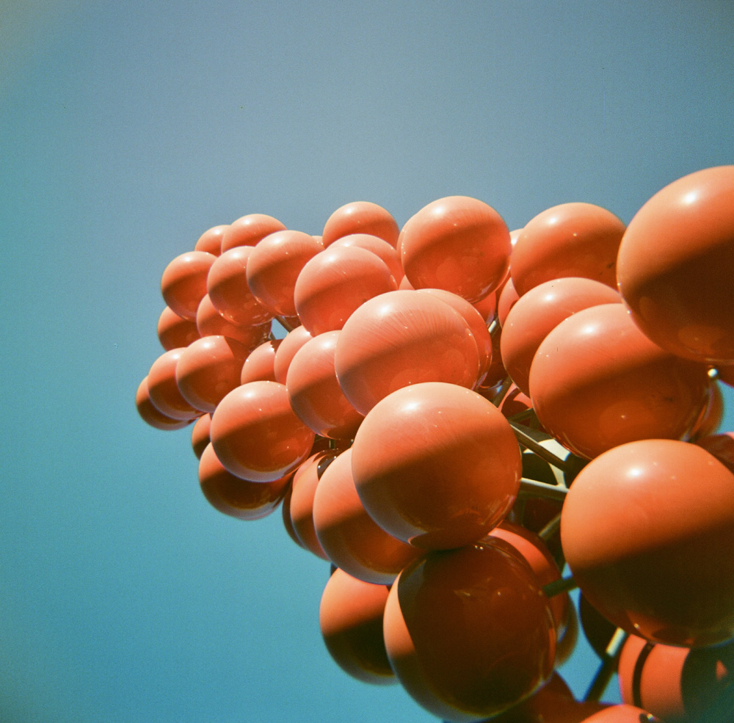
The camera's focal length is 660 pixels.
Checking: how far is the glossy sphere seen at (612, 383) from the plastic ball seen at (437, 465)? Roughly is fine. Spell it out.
Forty-five centimetres
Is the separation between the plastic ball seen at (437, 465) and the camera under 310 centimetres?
Yes
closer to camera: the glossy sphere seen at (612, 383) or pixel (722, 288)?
Pixel (722, 288)
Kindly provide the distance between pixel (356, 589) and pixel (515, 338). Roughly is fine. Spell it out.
Ninety-one centimetres
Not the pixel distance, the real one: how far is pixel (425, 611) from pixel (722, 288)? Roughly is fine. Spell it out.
Ninety-three centimetres
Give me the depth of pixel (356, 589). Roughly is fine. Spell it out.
Two hundred three centimetres
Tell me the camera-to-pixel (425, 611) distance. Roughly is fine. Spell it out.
One hundred fifty centimetres
